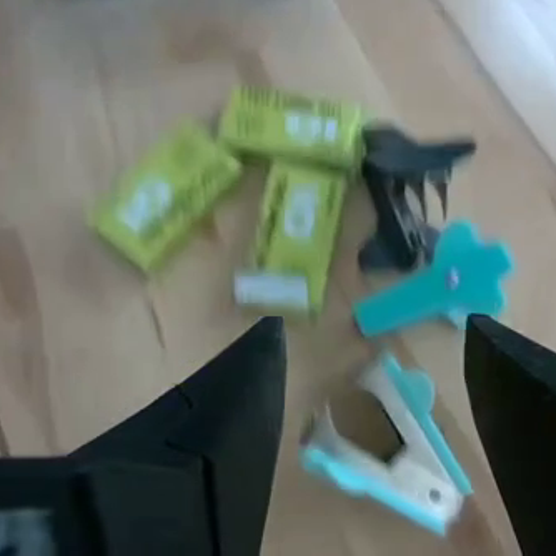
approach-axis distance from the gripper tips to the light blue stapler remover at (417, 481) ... 3.6 centimetres
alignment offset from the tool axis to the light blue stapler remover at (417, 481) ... 1.4 centimetres right, 6.8 centimetres down
